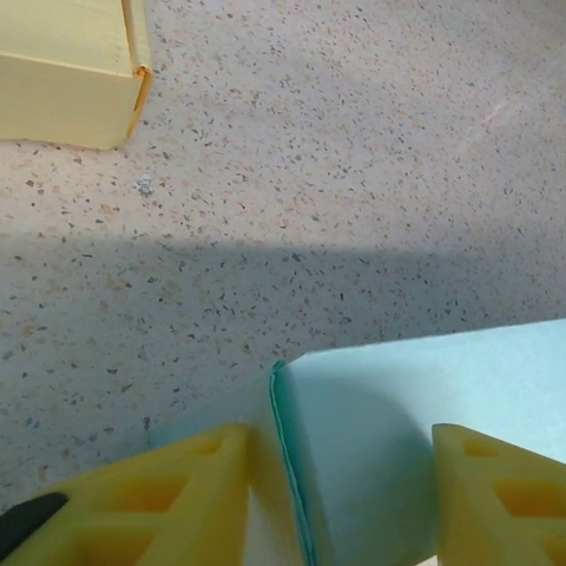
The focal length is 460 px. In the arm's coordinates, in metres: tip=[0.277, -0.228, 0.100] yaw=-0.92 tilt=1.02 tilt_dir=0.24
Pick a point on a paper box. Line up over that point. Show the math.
Paper box: at (342, 419)
Where the gripper would land: (339, 451)
Gap right in the picture ≈ -0.004 m
Gap up in the picture ≈ 0.005 m
Picture right, in the arm's axes = (cos(yaw), sin(yaw)) = (cos(-0.92), sin(-0.92)) = (0.606, -0.796)
Picture up, in the arm's axes = (-sin(yaw), cos(yaw)) = (0.796, 0.606)
Move = gap right × picture right + gap up × picture up = -0.004 × (0.606, -0.796) + 0.005 × (0.796, 0.606) = (0.002, 0.006) m
Goal = tip + move = (0.277, -0.228) + (0.002, 0.006) = (0.279, -0.222) m
Distance to move = √(0.002² + 0.006²) = 0.006 m
Lined up already (within 0.02 m)? 0.006 < 0.02, so yes
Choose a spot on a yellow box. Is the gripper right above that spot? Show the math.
Yellow box: at (54, 71)
Where the gripper would land: (339, 451)
Gap right in the picture ≈ -0.075 m
Gap up in the picture ≈ 0.113 m
Picture right, in the arm's axes = (cos(yaw), sin(yaw)) = (cos(-0.92), sin(-0.92)) = (0.606, -0.796)
Picture up, in the arm's axes = (-sin(yaw), cos(yaw)) = (0.796, 0.606)
Move = gap right × picture right + gap up × picture up = -0.075 × (0.606, -0.796) + 0.113 × (0.796, 0.606) = (0.044, 0.128) m
Goal = tip + move = (0.277, -0.228) + (0.044, 0.128) = (0.321, -0.100) m
Distance to move = √(0.044² + 0.128²) = 0.135 m
Lined up (within 0.02 m)? 0.135 ≥ 0.02, so no
